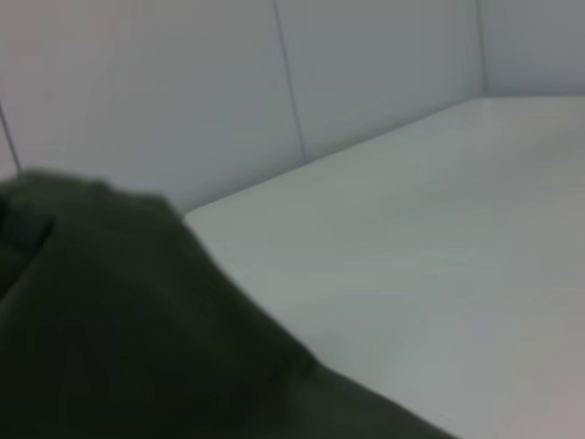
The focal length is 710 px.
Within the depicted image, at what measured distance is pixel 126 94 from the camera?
84.0 cm

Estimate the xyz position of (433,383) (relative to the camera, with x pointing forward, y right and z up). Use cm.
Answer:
(41.3, 8.1, -9.5)

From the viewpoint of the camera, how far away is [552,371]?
1.323 ft

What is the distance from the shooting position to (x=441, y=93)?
114.3cm

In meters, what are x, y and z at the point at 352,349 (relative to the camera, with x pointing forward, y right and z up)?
(0.468, 0.039, -0.085)

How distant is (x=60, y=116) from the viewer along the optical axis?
2.625 ft

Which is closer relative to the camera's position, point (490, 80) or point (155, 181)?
point (155, 181)

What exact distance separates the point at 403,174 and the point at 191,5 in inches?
12.97

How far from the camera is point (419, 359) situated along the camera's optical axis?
441 millimetres

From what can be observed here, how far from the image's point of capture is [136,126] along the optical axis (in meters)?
0.853

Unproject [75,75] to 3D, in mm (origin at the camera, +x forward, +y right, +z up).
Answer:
(803, -245, 162)

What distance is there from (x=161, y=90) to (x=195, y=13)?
10.5 centimetres

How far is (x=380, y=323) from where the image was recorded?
0.496 meters

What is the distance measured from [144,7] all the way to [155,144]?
6.31 inches

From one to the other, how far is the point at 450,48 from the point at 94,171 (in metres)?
0.608

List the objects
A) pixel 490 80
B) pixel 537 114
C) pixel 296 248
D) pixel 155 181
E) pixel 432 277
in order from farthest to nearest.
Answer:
1. pixel 490 80
2. pixel 537 114
3. pixel 155 181
4. pixel 296 248
5. pixel 432 277

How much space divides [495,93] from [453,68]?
8.7cm

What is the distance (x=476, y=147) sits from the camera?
90.3 centimetres

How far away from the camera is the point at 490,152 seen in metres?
0.873

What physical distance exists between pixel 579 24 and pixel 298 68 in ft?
1.315

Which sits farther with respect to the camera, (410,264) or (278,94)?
(278,94)

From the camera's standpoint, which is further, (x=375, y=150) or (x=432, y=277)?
(x=375, y=150)

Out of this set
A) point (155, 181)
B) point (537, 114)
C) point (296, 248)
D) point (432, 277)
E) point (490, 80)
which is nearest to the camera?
point (432, 277)
